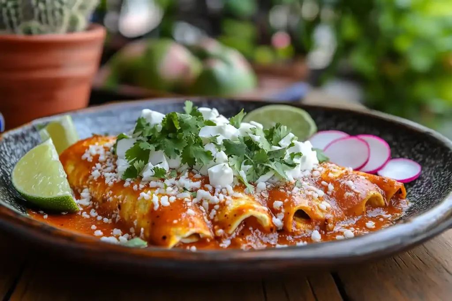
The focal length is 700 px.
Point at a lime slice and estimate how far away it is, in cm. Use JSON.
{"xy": [284, 119], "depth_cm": 47.6}
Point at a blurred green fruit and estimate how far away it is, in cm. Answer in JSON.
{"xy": [225, 75], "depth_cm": 66.8}
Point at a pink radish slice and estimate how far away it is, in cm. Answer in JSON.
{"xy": [401, 170], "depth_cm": 42.9}
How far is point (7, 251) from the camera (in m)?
0.354
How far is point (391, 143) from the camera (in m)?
0.459
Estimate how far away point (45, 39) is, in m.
0.507
